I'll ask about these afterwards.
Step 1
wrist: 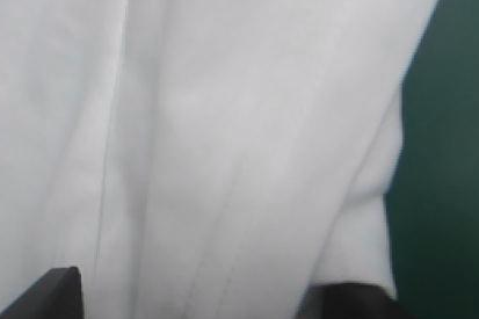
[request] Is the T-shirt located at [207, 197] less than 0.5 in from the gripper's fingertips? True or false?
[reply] false
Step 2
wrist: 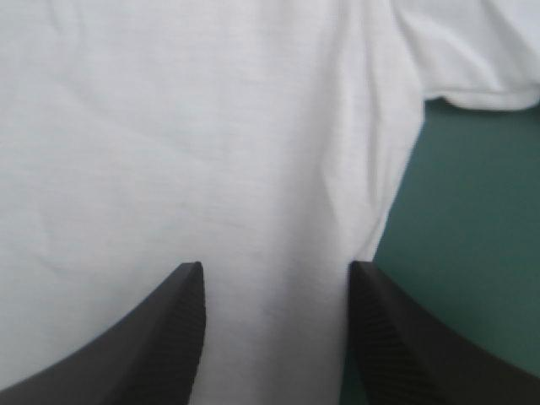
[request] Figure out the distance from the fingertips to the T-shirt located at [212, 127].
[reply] 2.2 in
